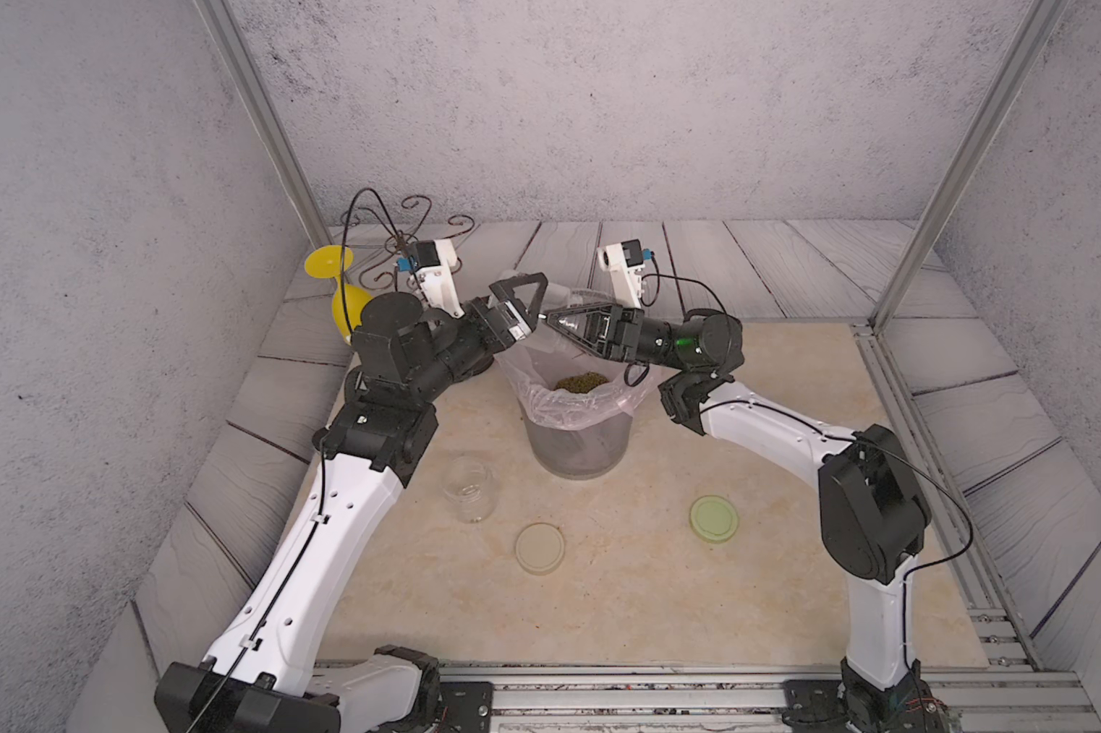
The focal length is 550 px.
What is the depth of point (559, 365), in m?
0.980
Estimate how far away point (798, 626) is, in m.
0.824
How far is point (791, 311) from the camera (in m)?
1.260
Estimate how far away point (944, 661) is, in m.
0.786
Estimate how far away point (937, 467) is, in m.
1.044
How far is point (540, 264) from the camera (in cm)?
116.0
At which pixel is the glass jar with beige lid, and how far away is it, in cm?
(472, 496), 86.7 cm
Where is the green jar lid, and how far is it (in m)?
(712, 517), 0.926 m
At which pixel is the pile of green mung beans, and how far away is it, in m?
(589, 380), 1.028 m
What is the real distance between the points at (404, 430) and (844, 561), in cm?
45.0
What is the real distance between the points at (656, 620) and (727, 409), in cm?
39.2
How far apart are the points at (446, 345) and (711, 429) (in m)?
0.329
